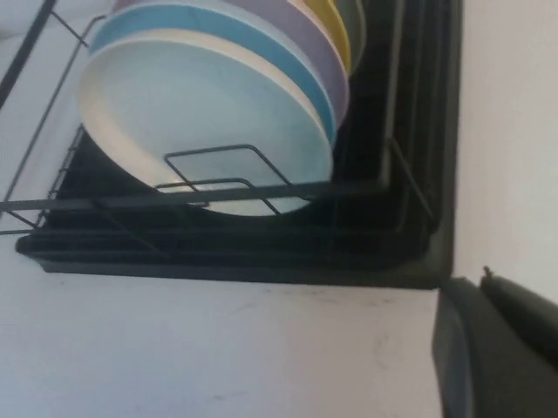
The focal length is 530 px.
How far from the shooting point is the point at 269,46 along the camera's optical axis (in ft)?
1.06

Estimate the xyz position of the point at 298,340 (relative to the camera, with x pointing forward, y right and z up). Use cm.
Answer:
(39.9, 2.0, -9.6)

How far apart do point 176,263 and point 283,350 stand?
124 mm

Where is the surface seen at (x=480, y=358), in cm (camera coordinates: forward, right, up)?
(8.0, 3.1, -2.2)

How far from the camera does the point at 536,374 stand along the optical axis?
7.5cm

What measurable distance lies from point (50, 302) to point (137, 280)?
11.1cm

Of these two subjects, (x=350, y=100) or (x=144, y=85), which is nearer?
(x=144, y=85)

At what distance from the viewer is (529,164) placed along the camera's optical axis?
1.280 ft

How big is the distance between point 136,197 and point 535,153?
296 millimetres

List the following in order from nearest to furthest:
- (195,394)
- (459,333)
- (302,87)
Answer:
(459,333)
(302,87)
(195,394)

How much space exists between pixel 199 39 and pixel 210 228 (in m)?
0.17

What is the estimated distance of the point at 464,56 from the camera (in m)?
0.47

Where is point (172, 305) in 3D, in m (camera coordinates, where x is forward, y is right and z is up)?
(0.472, -0.089, -0.081)

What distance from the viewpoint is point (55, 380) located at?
48.9 cm

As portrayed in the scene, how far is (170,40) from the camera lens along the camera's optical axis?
1.025ft

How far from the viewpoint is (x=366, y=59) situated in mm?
466

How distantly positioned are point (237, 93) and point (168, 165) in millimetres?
105

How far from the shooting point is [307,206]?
40.9 cm

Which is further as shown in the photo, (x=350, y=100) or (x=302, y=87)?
(x=350, y=100)

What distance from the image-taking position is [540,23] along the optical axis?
0.45 meters

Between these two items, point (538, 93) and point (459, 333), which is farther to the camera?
point (538, 93)

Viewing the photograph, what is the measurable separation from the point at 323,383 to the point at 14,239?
17.26 inches

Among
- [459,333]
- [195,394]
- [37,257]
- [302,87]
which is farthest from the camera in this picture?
[37,257]
